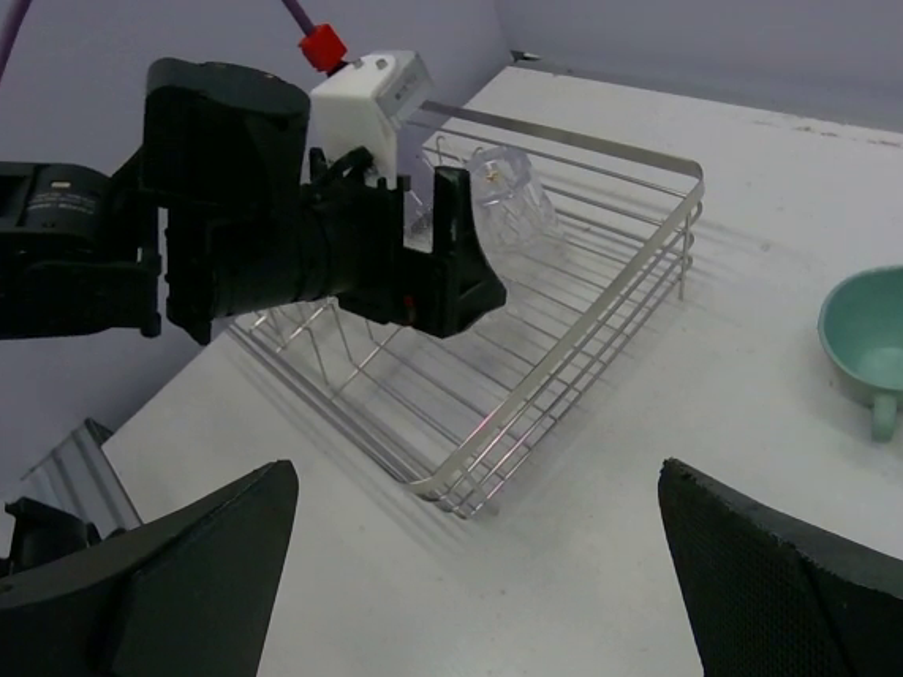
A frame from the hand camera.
Measured from the fingertips, the tall mint-green cup at (897, 323) is 0.382m away.
